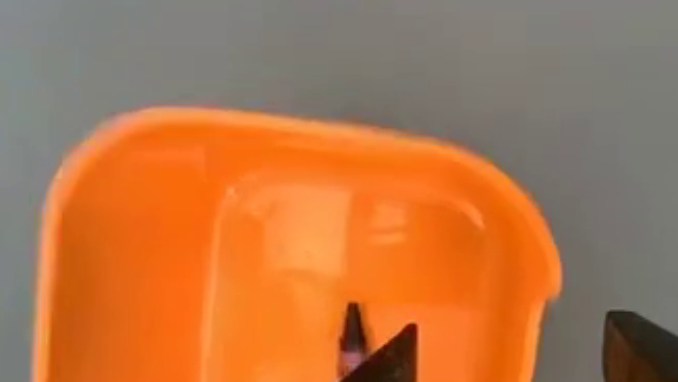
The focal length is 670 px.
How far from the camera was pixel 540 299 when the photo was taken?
130mm

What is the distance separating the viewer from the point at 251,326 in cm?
19.6

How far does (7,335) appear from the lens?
22.3 cm

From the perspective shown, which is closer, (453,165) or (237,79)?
(453,165)

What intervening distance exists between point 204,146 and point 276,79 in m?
0.045

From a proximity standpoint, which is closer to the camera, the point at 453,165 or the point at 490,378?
the point at 453,165

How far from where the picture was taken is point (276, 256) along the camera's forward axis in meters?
0.193

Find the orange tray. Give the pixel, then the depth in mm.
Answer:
(137,262), 170 mm

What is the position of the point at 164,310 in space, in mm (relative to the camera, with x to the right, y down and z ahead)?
(-45, 32, 183)

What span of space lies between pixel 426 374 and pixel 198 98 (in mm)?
101

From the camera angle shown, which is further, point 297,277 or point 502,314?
point 297,277

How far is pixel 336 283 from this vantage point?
0.190 meters

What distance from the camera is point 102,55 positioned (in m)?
0.206

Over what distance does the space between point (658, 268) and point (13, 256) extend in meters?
0.191

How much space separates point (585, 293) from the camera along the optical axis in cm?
17.8

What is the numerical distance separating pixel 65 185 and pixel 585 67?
127 millimetres

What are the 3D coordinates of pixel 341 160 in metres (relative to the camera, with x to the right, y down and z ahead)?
(0.001, -0.008, 0.177)

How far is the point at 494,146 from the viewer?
180 millimetres
